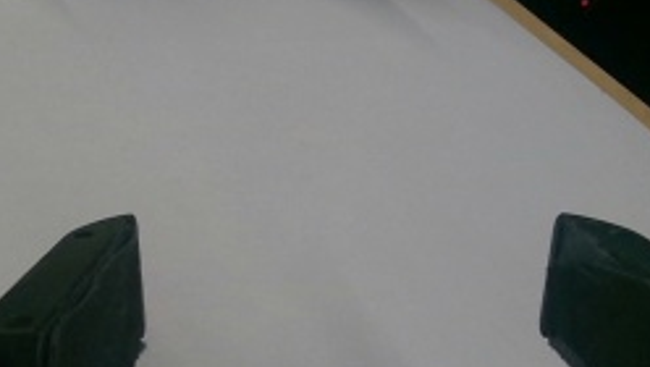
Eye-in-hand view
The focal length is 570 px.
How far does the spot at pixel x=119, y=24 lie from the point of view of this shot? Answer: About 0.26 m.
How far is the spot at pixel x=538, y=297 from where the picture was taken? Answer: About 0.23 m.
Now find how far the spot at pixel x=119, y=24 is from the spot at pixel x=459, y=284. Answer: About 0.19 m.
Find the real distance, not the image one, between the spot at pixel x=289, y=266 and the spot at pixel x=538, y=297. Answer: About 0.11 m.
Measure the spot at pixel x=515, y=276 to the spot at pixel x=580, y=85, straight line. Answer: About 0.22 m.
Need depth of the spot at pixel x=515, y=276 from the camera. Answer: About 0.24 m.
